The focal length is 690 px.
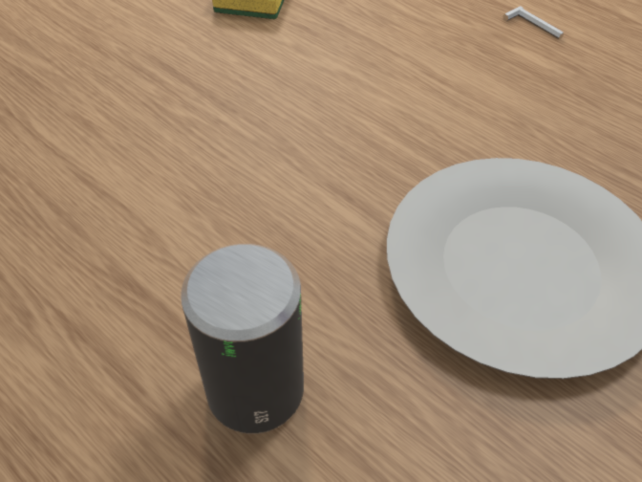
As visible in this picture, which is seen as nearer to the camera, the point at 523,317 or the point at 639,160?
the point at 523,317

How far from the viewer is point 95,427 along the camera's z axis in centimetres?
45.5

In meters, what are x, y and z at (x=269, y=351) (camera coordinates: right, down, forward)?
(-0.028, 0.060, 0.377)

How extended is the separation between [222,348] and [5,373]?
203 mm

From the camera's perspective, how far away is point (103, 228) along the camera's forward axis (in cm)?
56.6

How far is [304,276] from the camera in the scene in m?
0.535

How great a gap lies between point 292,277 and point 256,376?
6.1 cm

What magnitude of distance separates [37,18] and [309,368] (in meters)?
0.529

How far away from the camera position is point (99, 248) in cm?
55.3

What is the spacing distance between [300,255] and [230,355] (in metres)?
0.186

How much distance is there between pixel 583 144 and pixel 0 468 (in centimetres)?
54.0

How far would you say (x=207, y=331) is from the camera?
0.363 m

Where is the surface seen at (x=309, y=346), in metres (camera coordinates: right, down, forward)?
(-0.009, 0.076, 0.495)

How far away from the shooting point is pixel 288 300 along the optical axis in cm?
37.2

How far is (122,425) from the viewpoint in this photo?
456 mm

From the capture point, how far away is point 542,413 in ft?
1.514

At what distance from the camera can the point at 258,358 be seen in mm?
377

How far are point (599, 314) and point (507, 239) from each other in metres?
0.092

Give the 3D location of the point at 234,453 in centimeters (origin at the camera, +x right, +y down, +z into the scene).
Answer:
(-5.6, 13.7, 44.4)

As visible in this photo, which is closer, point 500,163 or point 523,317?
point 523,317
